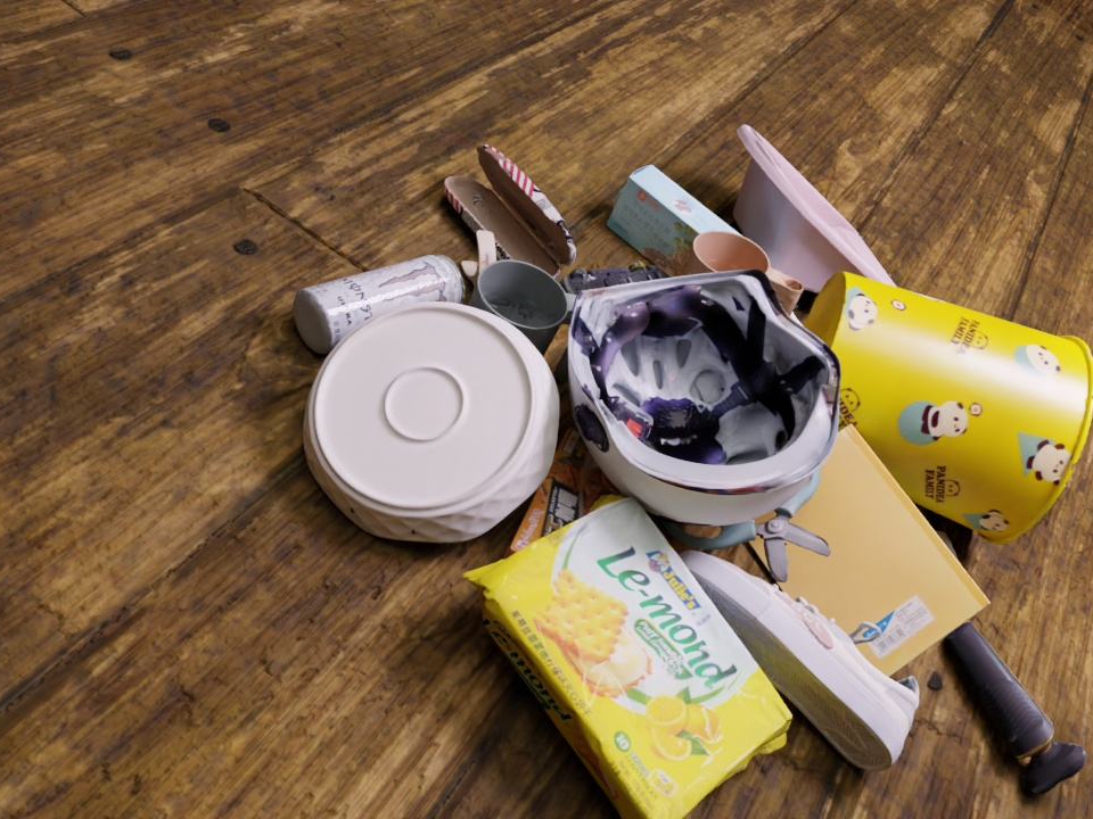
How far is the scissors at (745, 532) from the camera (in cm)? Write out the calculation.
Edge pixels: (658, 525), (821, 476)
Real size across the view ≈ 15.3 cm
Size in pixels = √((821 − 658)² + (525 − 476)²) = 170 px
Focal length ≈ 1040 px
Distance = focal length × real size / size in pixels = 1040 × 15.3 / 170 = 93.6 cm
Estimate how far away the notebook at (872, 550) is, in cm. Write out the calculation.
Edge pixels: (838, 434), (979, 612)
Real size across the view ≈ 20.6 cm
Size in pixels = √((979 − 838)² + (612 − 434)²) = 227 px
Distance = focal length × real size / size in pixels = 1040 × 20.6 / 227 = 94.4 cm
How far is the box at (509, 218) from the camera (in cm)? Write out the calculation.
Edge pixels: (456, 175), (556, 277)
Real size across the view ≈ 14.8 cm
Size in pixels = √((556 − 456)² + (277 − 175)²) = 143 px
Distance = focal length × real size / size in pixels = 1040 × 14.8 / 143 = 107.6 cm
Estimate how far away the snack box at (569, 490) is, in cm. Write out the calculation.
Edge pixels: (506, 554), (610, 483)
Real size across the view ≈ 10.8 cm
Size in pixels = √((610 − 506)² + (554 − 483)²) = 126 px
Distance = focal length × real size / size in pixels = 1040 × 10.8 / 126 = 89.1 cm
